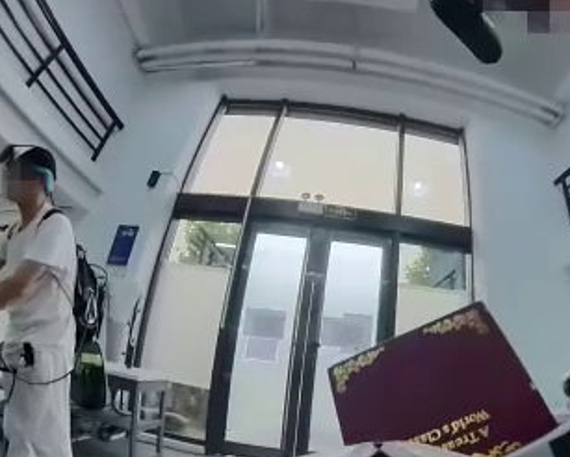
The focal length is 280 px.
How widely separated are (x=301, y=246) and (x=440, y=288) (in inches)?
65.83

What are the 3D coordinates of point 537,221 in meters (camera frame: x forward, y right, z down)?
(2.654, 3.077, -0.280)

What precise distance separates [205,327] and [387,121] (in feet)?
12.131

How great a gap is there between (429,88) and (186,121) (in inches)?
133.44

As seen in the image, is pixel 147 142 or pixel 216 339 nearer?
pixel 216 339

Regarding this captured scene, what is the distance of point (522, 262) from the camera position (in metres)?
2.455

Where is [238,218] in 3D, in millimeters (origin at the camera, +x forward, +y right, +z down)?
(3522, -551, -126)

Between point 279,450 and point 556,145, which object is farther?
point 556,145

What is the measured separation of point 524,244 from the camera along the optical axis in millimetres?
2554

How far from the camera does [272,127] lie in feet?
13.859

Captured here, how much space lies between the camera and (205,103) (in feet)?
13.701

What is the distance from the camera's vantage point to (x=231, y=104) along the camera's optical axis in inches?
181.96

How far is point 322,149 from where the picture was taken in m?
3.929

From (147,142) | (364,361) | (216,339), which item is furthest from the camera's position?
(147,142)

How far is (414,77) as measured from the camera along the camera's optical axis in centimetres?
363.0

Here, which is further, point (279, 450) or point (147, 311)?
point (147, 311)

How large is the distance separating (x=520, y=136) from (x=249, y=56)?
161.71 inches

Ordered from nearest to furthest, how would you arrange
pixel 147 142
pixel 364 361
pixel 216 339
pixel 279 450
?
1. pixel 364 361
2. pixel 279 450
3. pixel 216 339
4. pixel 147 142

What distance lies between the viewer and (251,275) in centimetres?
314.9

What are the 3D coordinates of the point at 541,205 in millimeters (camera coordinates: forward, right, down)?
(2751, 3233, -524)

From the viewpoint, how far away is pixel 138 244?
316.9 centimetres

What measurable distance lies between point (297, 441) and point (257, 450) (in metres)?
0.430

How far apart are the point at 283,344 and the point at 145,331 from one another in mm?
1619
